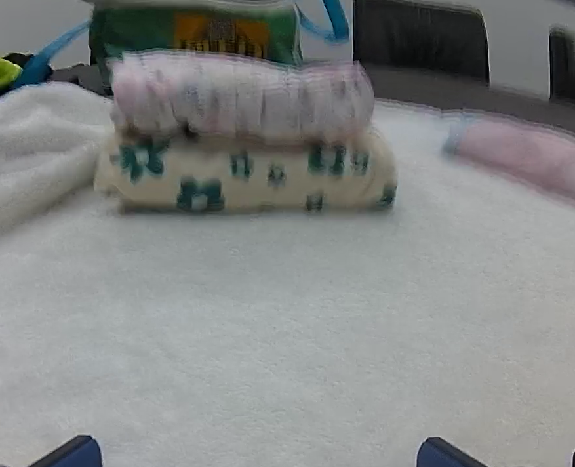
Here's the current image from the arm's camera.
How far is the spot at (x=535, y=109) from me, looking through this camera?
821 mm
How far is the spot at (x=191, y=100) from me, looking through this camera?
276 mm
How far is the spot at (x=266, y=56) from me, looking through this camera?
621 mm
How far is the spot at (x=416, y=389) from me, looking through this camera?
192 mm
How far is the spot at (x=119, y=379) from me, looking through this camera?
185 mm
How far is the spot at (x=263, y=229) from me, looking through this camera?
301 mm
